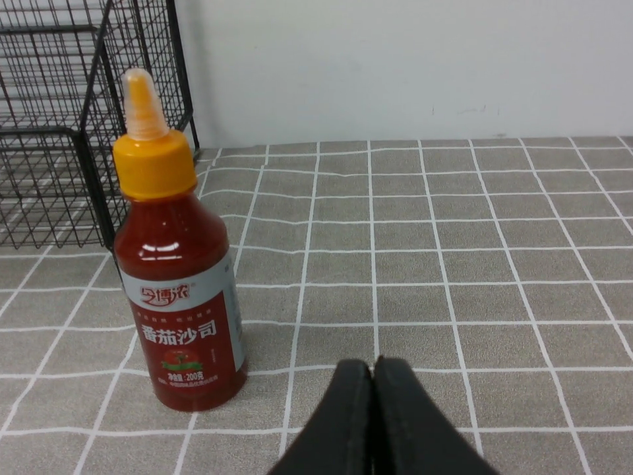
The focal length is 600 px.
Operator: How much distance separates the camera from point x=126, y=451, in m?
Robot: 0.307 m.
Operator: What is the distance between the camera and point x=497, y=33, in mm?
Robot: 528 mm.
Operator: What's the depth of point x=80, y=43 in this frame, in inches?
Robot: 21.6 in.
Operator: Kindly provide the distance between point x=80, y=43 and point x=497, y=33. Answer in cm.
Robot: 36.9 cm.
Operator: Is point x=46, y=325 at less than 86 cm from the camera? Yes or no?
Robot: Yes.
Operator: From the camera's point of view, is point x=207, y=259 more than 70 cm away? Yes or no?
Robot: No.
